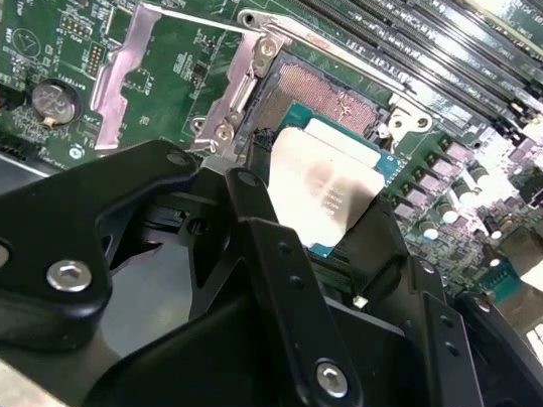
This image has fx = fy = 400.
Operator: Give the depth of the surface at [464, 76] relative to the camera. A rough figure will do. Reply in plain English.
Robot: The surface at [464, 76] is at a depth of 17 cm.
Operator: I'd like the distance from the camera to the cpu cover at [150, 60]. A rough figure will do. Reply in plain English.
Robot: The camera sees the cpu cover at [150, 60] at a depth of 19 cm.
Operator: Could you estimate how far the surface at [94, 377] is from the camera? A rough figure will do. Reply in plain English.
Robot: The distance between the lens and the surface at [94, 377] is 6 cm.
Operator: Which is the more distant of the surface at [287, 395] and the surface at [454, 212]? Reply in plain English.
Robot: Between the surface at [287, 395] and the surface at [454, 212], the object deeper in the scene is the surface at [454, 212].
Operator: How far does the surface at [459, 170] lie from the point of view of this shot? A rough figure will do. Reply in plain English.
Robot: The camera is separated from the surface at [459, 170] by 20 cm.
Operator: Which is the closer of the two, the surface at [264, 272] or the surface at [426, 267]? Reply in plain English.
Robot: Weighing the surface at [264, 272] against the surface at [426, 267] for camera distance, the nearer is the surface at [264, 272].
